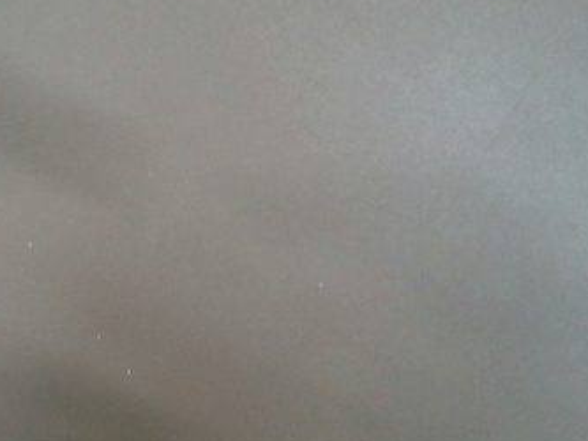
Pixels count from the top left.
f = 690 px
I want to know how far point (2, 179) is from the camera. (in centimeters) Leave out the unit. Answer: 31.3
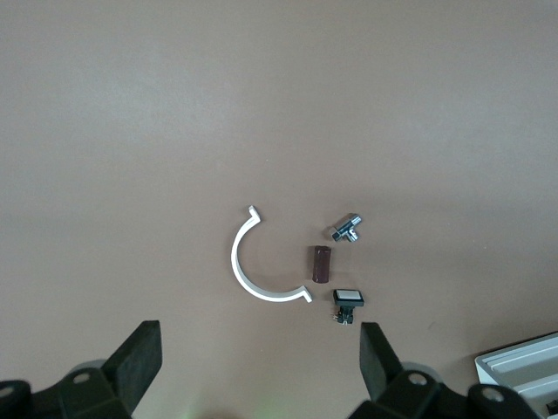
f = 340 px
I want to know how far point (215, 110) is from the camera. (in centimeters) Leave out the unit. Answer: 55.8
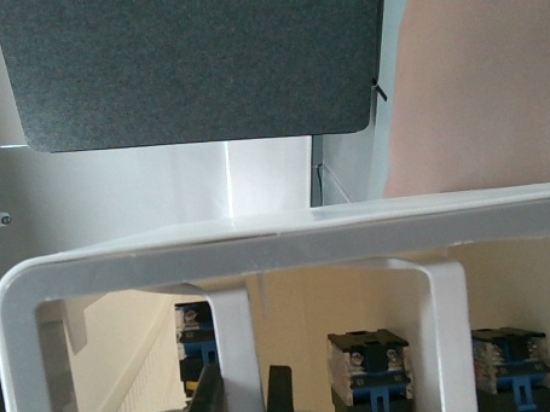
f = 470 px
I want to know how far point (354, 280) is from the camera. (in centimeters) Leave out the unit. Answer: 23.5
